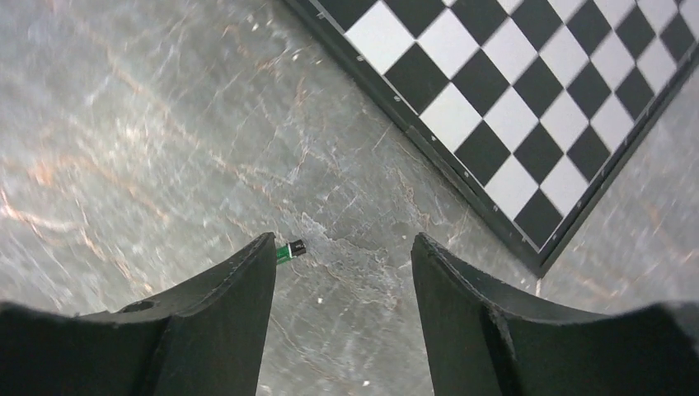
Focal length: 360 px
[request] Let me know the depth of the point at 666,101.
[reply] 30.5 cm
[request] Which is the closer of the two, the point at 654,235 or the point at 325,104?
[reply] The point at 325,104
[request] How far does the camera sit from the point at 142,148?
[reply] 21.4 cm
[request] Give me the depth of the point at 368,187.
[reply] 25.4 cm
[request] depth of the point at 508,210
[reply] 26.3 cm
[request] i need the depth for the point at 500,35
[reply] 25.7 cm
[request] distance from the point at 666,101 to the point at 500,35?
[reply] 17.5 cm
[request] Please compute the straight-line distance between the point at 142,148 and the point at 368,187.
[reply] 14.7 cm
